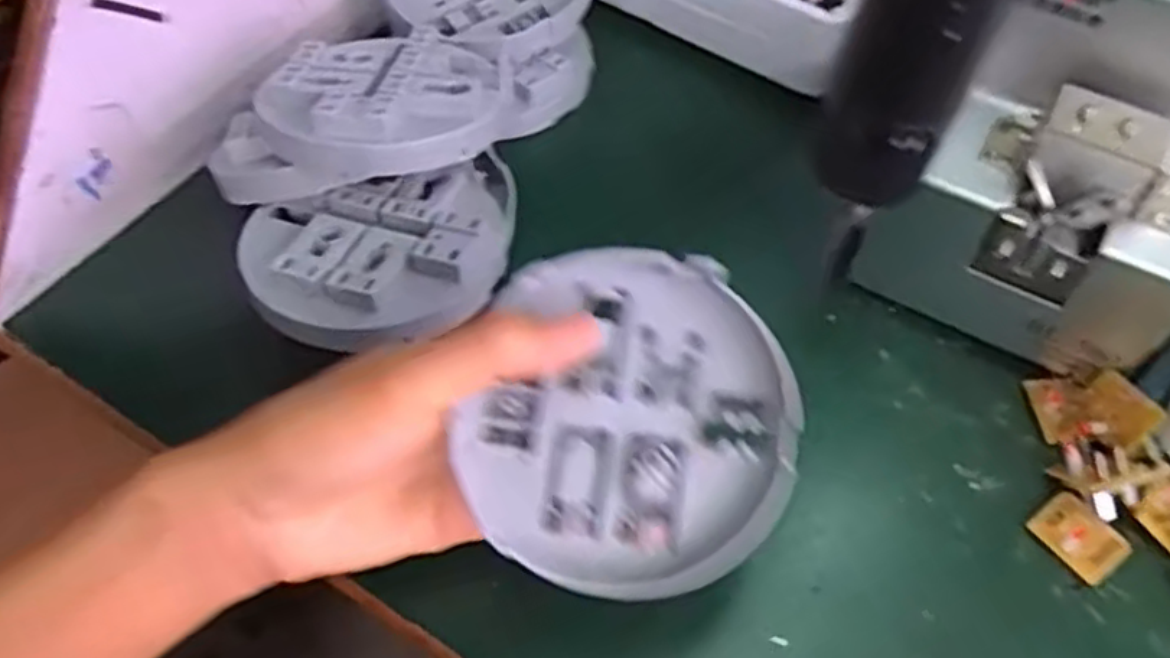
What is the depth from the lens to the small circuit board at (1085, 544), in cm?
33.8
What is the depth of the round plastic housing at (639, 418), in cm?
28.3
